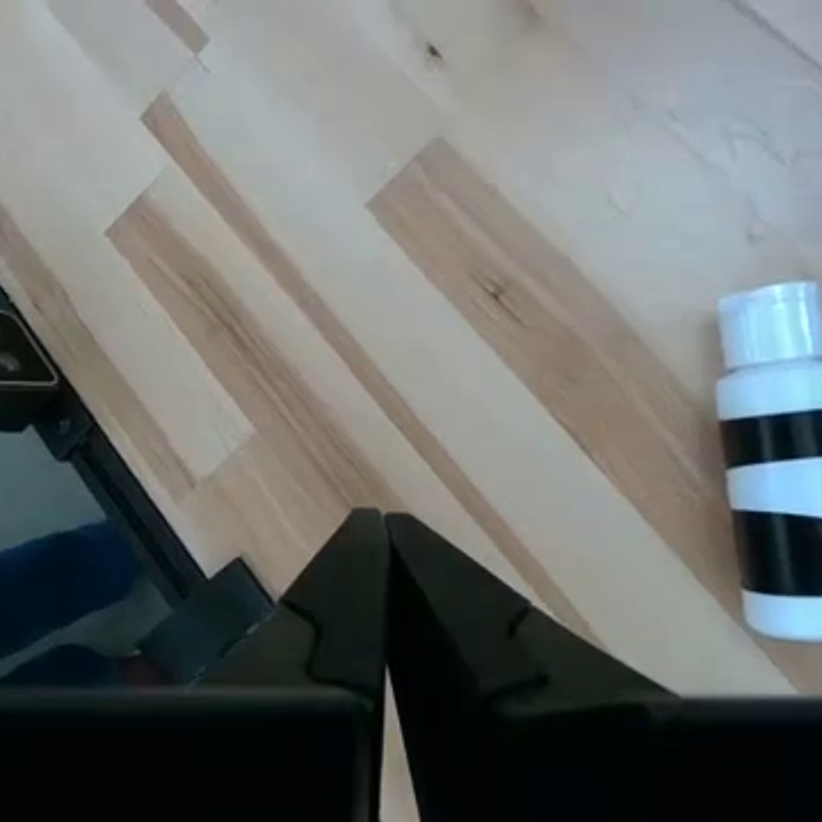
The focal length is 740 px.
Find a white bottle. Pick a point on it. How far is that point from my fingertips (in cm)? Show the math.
Where the fingertips would meet: pixel (389, 539), depth: about 10.9 cm
White bottle: pixel (784, 398), depth: about 20.2 cm
Ahead = object depth - fingertip depth = 20.2 - 10.9 = 9.3 cm
Right of the fingertips: about 11.8 cm
Down from the fingertips: about -2.3 cm
Distance = sqrt(ahead^2 + right^2 + down^2) = sqrt(9.3^2 + 11.8^2 + (-2.3)^2) = 15.2 cm
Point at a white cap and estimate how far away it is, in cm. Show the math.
Position in the image: (775, 329)
Edge pixels: (767, 287), (777, 360)
Size in the image = sqrt((777 - 767)^2 + (360 - 287)^2) = 74 px
Physical size: about 2.1 cm
Depth = focal length * physical size / size in the image = 740 * 2.1 / 74 = 21.0 cm
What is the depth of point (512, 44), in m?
0.26
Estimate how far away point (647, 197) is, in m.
0.25
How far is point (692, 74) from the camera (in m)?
0.24
